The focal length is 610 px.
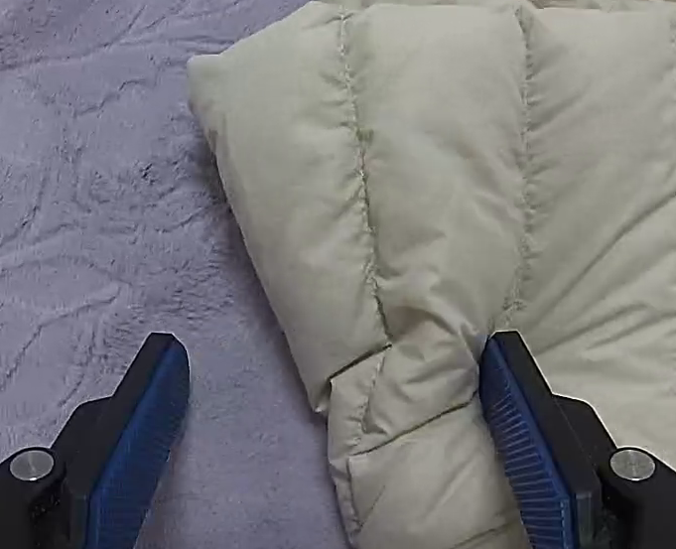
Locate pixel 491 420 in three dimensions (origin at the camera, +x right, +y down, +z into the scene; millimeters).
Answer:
(28, 27, 107)

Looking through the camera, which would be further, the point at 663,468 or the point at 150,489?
the point at 150,489

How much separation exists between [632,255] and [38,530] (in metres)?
0.116

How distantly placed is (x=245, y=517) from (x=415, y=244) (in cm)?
6.9

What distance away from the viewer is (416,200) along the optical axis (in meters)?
0.110

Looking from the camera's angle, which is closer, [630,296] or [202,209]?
[630,296]

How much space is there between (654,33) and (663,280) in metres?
0.058

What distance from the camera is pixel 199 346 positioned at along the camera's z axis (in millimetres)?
133

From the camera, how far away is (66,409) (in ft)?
0.413

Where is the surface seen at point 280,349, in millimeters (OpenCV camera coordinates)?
(-13, 17, 134)

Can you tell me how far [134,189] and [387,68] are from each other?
0.067 m

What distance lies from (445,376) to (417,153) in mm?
42

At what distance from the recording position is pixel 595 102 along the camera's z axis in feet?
0.385

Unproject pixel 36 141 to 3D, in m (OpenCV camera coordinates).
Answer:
(-0.077, -0.032, 0.139)

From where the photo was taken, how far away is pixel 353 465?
111 millimetres

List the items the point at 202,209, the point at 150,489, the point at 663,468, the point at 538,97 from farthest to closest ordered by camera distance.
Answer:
the point at 202,209
the point at 538,97
the point at 150,489
the point at 663,468

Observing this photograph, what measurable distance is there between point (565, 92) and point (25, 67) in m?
0.138

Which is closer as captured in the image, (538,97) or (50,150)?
(538,97)

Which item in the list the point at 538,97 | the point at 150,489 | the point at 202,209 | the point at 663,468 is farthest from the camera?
the point at 202,209

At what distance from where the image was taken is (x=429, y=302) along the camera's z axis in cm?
10.8

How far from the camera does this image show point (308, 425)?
0.131 m

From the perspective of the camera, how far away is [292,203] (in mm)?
114

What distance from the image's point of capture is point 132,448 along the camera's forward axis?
0.297ft
